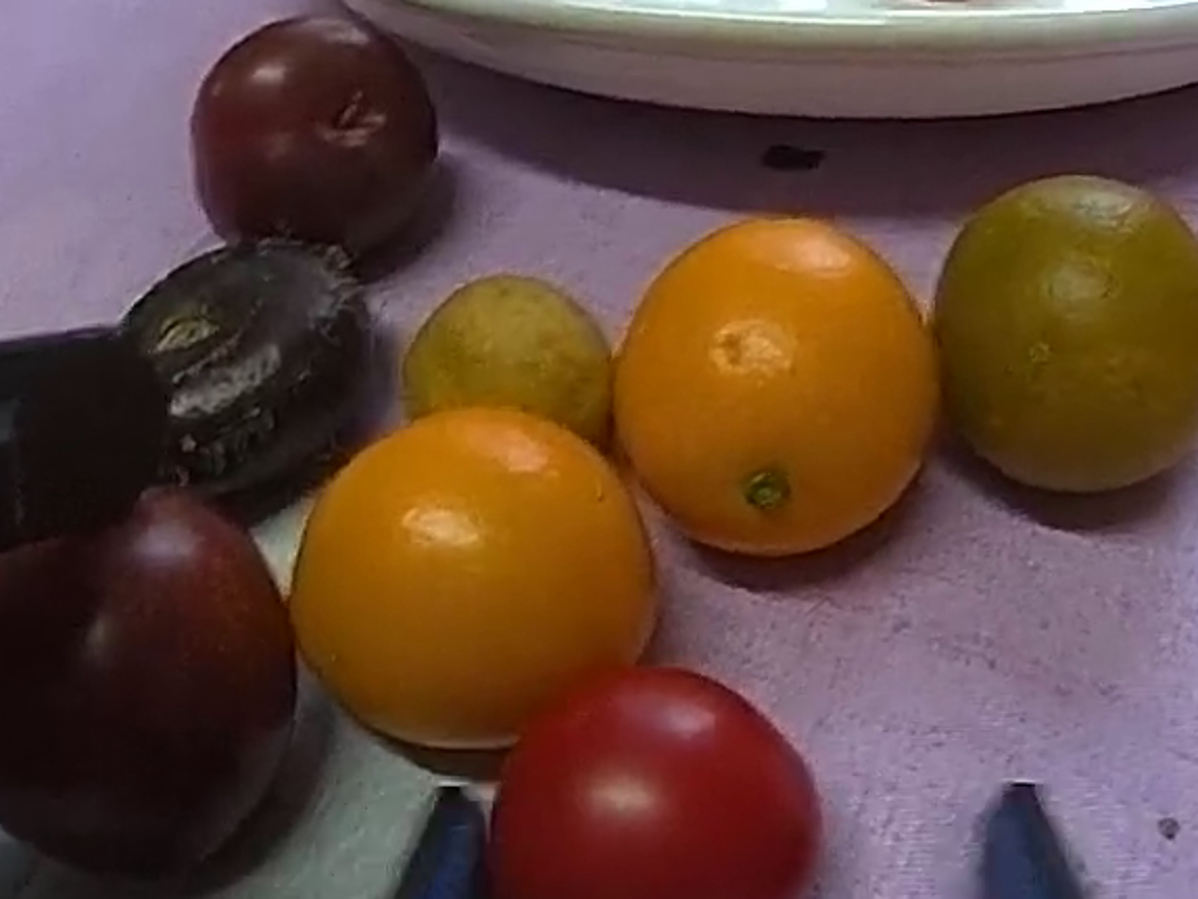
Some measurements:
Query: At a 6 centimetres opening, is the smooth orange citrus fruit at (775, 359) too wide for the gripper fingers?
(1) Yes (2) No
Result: 2
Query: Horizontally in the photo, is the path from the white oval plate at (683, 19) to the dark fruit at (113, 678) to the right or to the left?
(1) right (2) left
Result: 2
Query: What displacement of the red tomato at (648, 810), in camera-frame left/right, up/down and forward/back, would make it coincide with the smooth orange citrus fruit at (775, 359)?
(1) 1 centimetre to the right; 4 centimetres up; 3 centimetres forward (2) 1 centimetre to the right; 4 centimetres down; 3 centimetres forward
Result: 1
